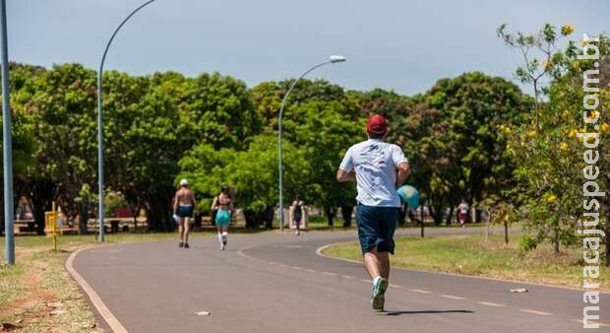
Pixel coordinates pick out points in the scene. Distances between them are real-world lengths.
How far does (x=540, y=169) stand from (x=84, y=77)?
36.6 metres

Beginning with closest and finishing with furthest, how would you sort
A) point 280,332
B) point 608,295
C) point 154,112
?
point 280,332, point 608,295, point 154,112

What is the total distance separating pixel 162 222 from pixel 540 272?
42.5 metres

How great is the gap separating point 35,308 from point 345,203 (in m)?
45.9

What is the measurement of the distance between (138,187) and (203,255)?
3295 centimetres

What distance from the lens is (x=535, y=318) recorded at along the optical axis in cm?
936

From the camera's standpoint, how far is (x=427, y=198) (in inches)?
2611

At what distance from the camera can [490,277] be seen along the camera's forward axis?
1530 centimetres

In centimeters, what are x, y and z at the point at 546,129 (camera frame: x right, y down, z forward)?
(469, -72, 1886)

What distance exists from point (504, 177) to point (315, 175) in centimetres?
1410

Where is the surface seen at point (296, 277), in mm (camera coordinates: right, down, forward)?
(-130, 1726, 15156)

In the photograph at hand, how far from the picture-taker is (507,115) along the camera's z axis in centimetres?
6356

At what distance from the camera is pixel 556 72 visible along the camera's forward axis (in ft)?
65.1

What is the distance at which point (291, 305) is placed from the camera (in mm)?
10812

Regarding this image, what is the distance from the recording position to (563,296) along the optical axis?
1178cm

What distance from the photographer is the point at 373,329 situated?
8.69m

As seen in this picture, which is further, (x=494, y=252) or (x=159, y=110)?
(x=159, y=110)

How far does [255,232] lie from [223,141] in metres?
8.78

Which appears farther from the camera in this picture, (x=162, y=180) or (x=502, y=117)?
(x=502, y=117)

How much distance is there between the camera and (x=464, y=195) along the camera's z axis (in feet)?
213

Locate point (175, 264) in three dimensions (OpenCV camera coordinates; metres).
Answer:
(-2.49, 1.88, 18.69)

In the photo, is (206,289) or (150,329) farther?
(206,289)

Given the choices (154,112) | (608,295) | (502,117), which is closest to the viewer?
(608,295)
